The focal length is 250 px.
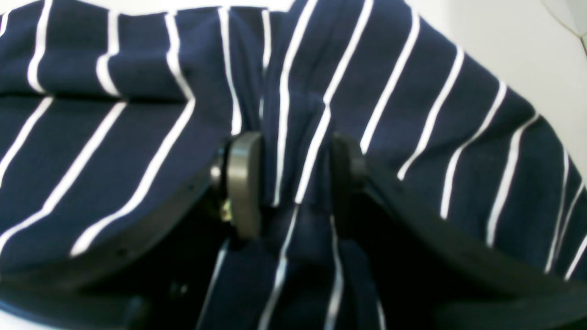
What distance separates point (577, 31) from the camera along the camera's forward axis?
0.218 metres

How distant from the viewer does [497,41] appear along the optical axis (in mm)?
188

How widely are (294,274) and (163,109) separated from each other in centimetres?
9.1

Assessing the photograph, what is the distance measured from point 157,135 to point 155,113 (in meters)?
0.011

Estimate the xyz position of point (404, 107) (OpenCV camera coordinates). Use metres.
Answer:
(0.057, -0.030, 0.131)

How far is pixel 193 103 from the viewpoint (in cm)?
11.4

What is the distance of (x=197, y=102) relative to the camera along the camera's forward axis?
11.4 cm

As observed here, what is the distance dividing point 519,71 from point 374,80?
14.0cm

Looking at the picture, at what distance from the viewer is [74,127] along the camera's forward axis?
105mm

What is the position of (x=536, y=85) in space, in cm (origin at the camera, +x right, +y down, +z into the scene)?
(18.1, -6.0, 18.6)

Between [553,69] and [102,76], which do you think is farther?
[553,69]

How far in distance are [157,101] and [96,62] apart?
0.097 ft

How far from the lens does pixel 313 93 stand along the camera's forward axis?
0.407ft

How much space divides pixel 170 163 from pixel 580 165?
0.267m

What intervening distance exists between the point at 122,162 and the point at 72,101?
0.036m

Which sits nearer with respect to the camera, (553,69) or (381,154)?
(381,154)

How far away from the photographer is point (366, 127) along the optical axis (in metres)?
0.125

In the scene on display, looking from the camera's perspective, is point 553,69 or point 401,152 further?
point 553,69

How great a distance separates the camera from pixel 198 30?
0.387ft

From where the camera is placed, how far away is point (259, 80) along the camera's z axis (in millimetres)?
119

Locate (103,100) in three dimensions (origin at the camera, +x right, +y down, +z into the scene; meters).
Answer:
(-0.084, -0.029, 0.110)
